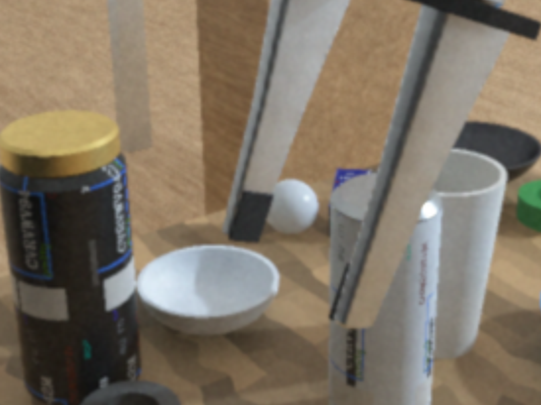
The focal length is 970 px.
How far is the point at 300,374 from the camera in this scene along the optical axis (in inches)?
22.06

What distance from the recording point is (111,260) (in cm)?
50.1

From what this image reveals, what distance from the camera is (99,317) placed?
1.665 ft

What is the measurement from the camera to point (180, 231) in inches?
28.56

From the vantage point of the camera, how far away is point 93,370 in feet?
1.701

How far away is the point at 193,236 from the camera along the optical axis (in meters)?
0.716
